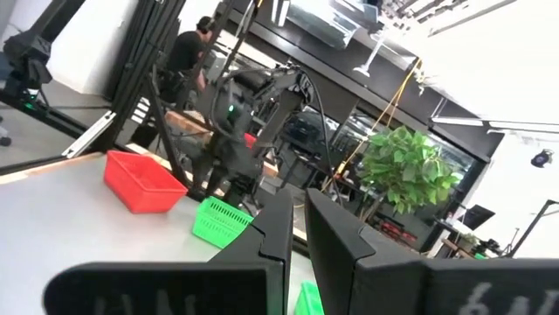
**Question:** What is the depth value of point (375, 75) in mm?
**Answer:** 4539 mm.

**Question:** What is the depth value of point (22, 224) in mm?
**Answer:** 382 mm.

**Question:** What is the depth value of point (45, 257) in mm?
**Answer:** 354 mm.

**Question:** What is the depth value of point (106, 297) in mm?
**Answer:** 35 mm.

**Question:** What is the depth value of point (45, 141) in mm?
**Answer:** 660 mm.

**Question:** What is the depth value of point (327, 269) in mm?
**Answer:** 80 mm.

